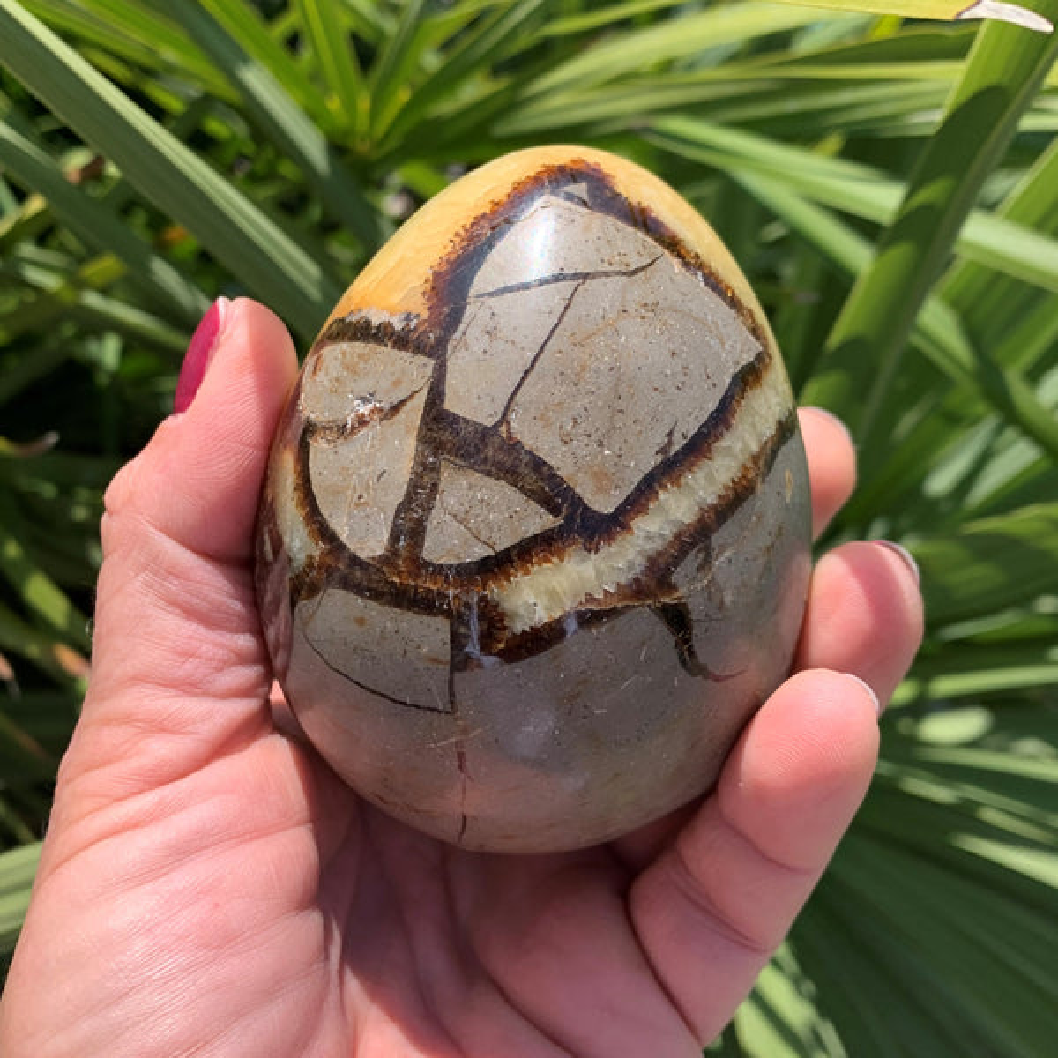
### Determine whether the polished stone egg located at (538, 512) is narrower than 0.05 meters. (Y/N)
N

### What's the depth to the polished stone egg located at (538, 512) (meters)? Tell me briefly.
Estimated at 0.207 meters.

